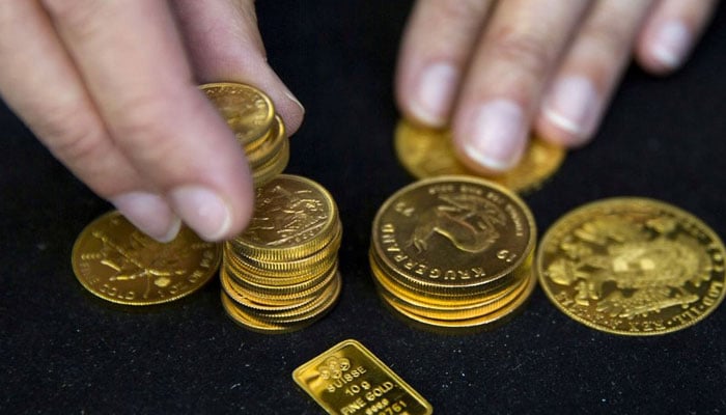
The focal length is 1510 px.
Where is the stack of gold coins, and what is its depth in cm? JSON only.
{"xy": [454, 251], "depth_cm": 30.7}
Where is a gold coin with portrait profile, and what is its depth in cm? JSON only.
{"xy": [444, 159], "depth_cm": 35.0}
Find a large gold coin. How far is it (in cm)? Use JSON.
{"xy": [633, 266], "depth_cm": 31.6}
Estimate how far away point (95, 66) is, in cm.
26.7
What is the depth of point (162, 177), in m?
0.268
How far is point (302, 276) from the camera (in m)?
0.297
